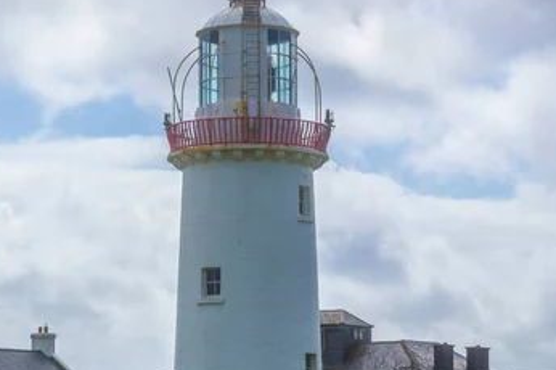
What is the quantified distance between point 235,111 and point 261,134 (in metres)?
1.13

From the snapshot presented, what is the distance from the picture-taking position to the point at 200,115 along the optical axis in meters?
45.0

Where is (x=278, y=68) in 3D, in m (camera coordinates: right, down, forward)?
(0.02, -3.40, 45.01)

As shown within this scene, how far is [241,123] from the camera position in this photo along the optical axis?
143 ft

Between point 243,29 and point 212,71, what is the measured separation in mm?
1608

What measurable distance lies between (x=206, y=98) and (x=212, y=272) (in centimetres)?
519

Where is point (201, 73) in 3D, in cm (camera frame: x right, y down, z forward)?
(-225, -329, 4535)

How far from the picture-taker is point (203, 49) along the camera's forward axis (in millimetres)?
45333

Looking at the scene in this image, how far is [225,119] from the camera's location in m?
43.6

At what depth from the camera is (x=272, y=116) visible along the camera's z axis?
4413cm

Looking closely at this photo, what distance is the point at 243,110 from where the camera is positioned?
43945mm

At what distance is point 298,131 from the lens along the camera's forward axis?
145ft

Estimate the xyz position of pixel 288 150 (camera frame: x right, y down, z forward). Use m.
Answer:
(0.29, -0.98, 43.76)

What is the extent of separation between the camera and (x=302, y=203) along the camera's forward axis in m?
44.6

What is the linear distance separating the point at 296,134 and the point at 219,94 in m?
2.62

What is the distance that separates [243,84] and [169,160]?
3.21m

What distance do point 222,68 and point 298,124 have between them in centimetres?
280

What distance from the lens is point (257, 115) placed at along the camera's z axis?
44085 millimetres
